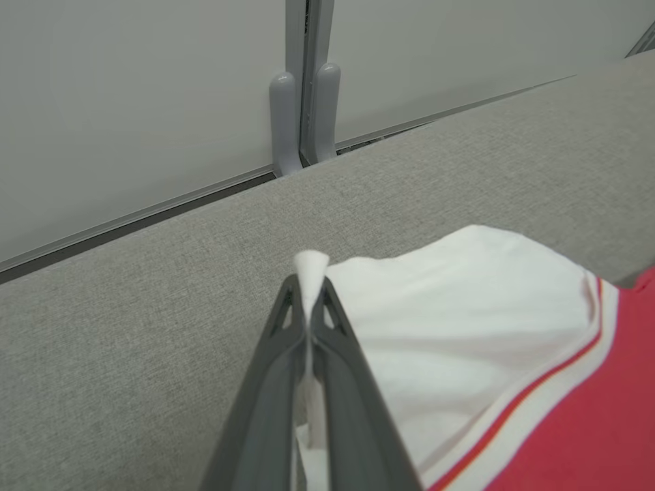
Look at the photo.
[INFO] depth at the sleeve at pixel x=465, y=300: 15.8 cm.
